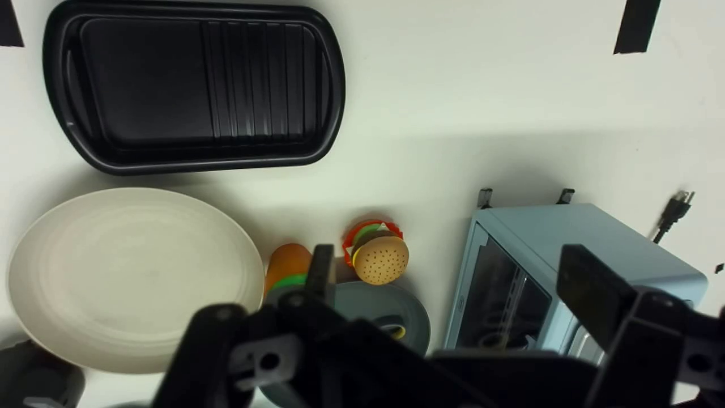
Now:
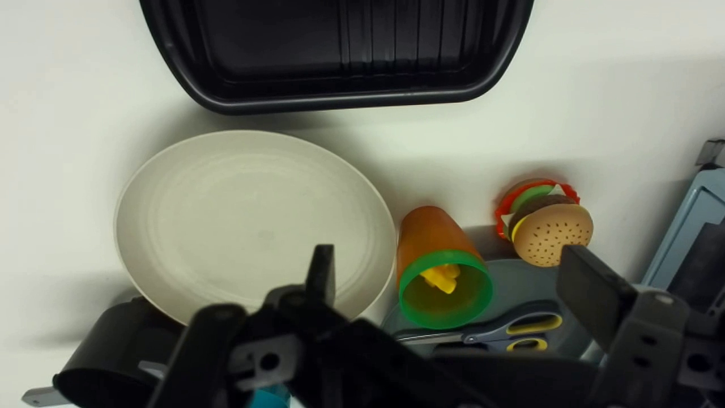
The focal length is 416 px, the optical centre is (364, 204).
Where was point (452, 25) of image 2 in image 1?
[295, 112]
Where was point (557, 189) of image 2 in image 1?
[383, 226]
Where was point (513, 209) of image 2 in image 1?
[354, 242]
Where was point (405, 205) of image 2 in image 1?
[272, 243]
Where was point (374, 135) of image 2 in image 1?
[243, 190]
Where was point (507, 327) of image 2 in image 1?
hidden
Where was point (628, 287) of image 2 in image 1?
on the gripper
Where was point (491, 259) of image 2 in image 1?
[343, 282]
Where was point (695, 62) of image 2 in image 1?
[461, 139]
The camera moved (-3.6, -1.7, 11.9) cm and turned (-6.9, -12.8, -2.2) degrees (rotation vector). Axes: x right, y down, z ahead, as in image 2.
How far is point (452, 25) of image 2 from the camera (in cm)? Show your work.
Same point in image 1: (295, 112)
Lens distortion: small
With the camera's turn undone = (295, 112) rotated by (6.9, 12.8, 2.2) degrees = (393, 58)
Disparity in x = 393 − 452 = -59 px
Pixels from centre = 393 − 364 = 29 px
Depth = (focal length × move right − pixels from centre × move ahead) / disparity = (416 × (-3.6) − 29 × 11.9) / (-59) = (-1497.6 − 345.1) / (-59) = -1842.7 / (-59) = 31.2 cm
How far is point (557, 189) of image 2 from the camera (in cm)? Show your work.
Same point in image 1: (383, 226)
Lens distortion: small
With the camera's turn undone = (383, 226) rotated by (6.9, 12.8, 2.2) degrees = (479, 178)
Disparity in x = 479 − 557 = -78 px
Pixels from centre = 479 − 364 = 115 px
Depth = (focal length × move right − pixels from centre × move ahead) / disparity = (416 × (-3.6) − 115 × 11.9) / (-78) = (-1497.6 − 1368.5) / (-78) = -2866.1 / (-78) = 36.7 cm
